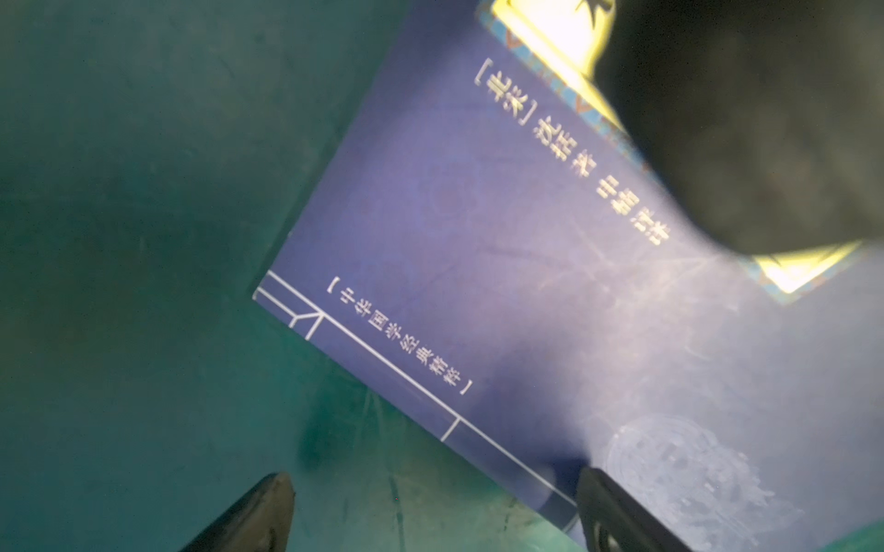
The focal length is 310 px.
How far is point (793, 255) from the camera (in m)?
0.081
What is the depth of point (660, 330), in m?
0.090
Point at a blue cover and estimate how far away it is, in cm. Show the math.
Location: (538, 313)
Edge pixels: (505, 488), (679, 212)
Size in the image = sqrt((679 - 505)^2 + (488 - 212)^2) = 326 px
Actual size: about 9.4 cm
Depth = focal length * actual size / size in the image = 310 * 9.4 / 326 = 8.9 cm
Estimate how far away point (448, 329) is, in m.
0.092
